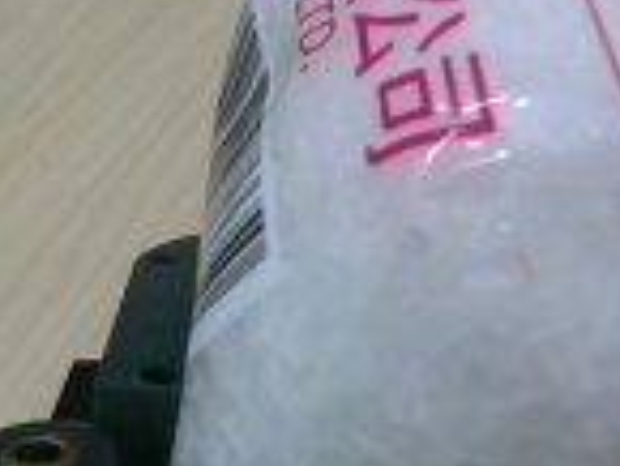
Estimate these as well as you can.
How far from the camera would you say point <472, 2> is?
Answer: roughly 87 millimetres
If I'm looking through this camera, how far away is point <408, 138>?
Answer: roughly 78 millimetres
how far is it point <113, 66> to point <408, 138>
Answer: roughly 261 millimetres
Distance of point <425, 126> from the lens?
Answer: roughly 78 millimetres
For this image, determine the depth of point <113, 203>.
Answer: roughly 277 millimetres
